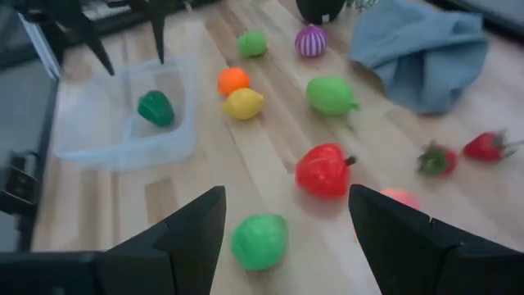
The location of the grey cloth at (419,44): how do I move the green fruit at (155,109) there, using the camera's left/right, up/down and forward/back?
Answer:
360 mm to the right, 80 mm up, 34 mm back
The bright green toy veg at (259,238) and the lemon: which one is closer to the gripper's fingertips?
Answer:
The bright green toy veg
